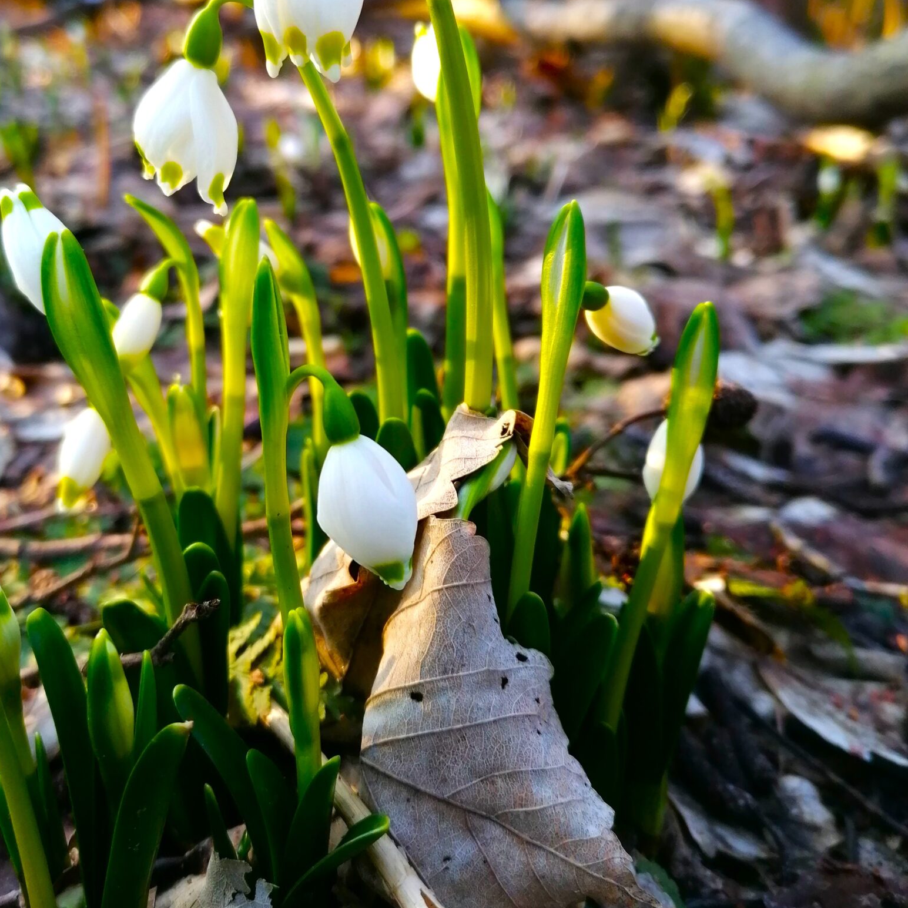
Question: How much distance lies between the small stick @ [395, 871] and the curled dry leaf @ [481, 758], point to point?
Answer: The curled dry leaf @ [481, 758] lies at a distance from the small stick @ [395, 871] of about 0.017 m.

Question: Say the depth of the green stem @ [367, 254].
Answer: From the look of it, the green stem @ [367, 254] is 0.197 m from the camera.

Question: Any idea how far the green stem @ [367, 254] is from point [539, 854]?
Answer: The real-world distance between the green stem @ [367, 254] and point [539, 854] is approximately 0.079 m.

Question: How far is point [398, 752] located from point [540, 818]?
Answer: Between point [398, 752] and point [540, 818], the distance is 0.019 m.

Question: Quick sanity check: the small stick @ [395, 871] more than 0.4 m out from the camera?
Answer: no

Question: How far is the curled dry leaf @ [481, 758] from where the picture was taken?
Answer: In this image, the depth of the curled dry leaf @ [481, 758] is roughly 0.178 m.

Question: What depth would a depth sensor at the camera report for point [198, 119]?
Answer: The estimated depth of point [198, 119] from the camera is 0.189 m.

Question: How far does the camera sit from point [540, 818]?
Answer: In camera coordinates, point [540, 818] has a depth of 0.175 m.

